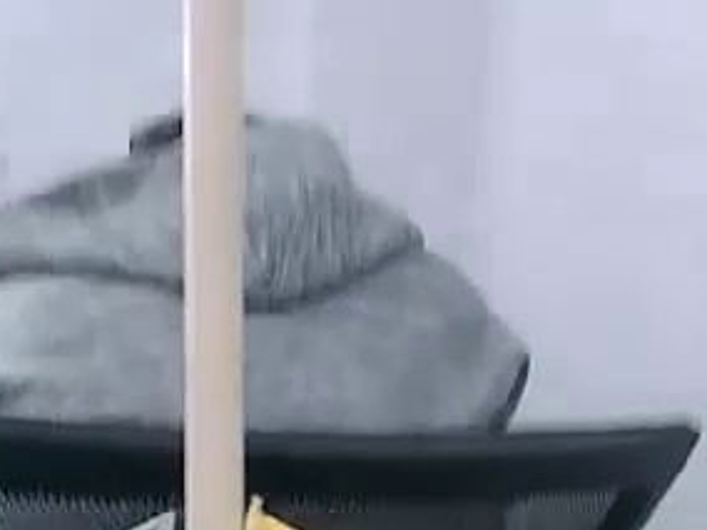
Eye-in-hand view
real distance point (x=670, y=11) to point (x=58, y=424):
0.99 meters
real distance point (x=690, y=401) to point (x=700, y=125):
0.28 meters
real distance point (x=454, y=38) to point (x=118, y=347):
1.17 meters
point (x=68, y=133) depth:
1.78 meters
